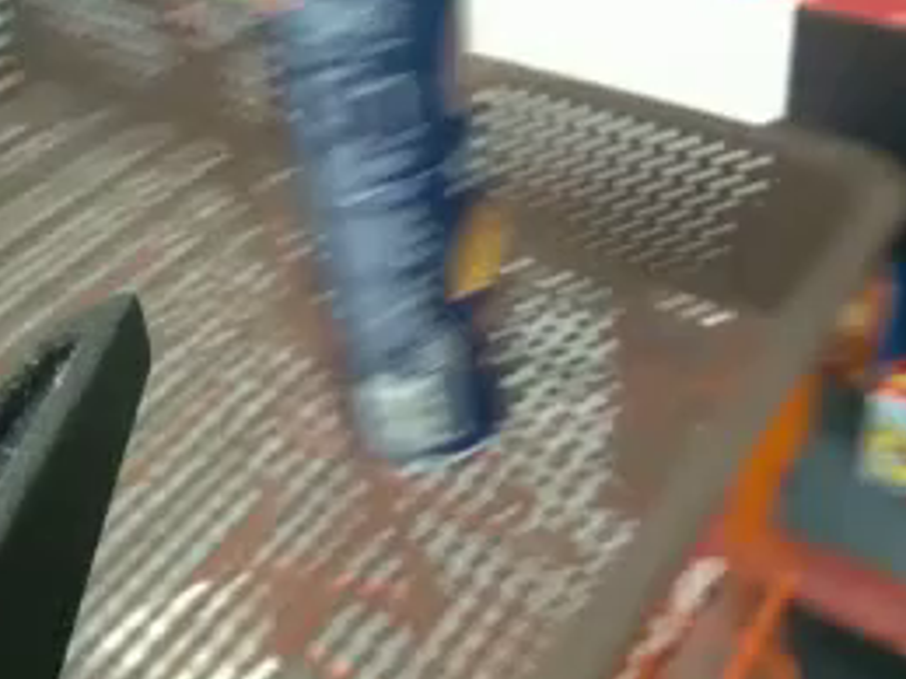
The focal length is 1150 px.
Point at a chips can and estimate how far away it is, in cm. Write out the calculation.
Position in the image: (390, 201)
Edges: (307, 209), (471, 196)
Apparent size = √((471 - 307)² + (209 - 196)²) = 165 px
Real size ≈ 5.3 cm
Depth = focal length × real size / apparent size = 1150 × 5.3 / 165 = 36.9 cm
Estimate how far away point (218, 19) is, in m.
0.607
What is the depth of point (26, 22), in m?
0.663
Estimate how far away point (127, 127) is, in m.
0.656
